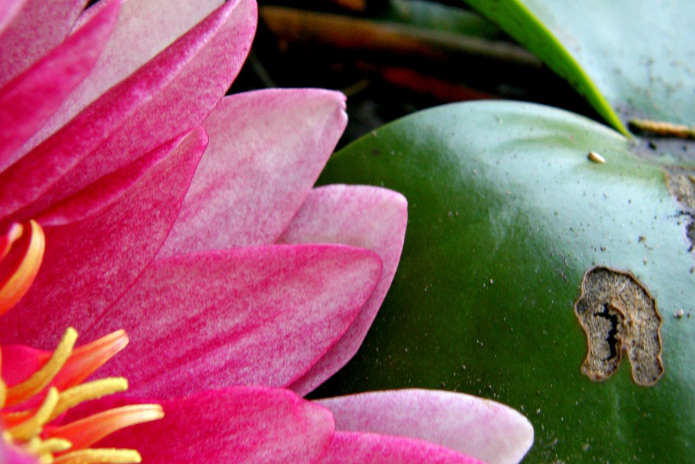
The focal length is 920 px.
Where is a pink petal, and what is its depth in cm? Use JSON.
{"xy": [128, 116], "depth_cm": 9.8}
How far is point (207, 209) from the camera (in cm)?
11.8
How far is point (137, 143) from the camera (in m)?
0.104
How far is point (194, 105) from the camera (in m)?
0.107
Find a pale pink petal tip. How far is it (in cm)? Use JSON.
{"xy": [440, 422], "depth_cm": 10.7}
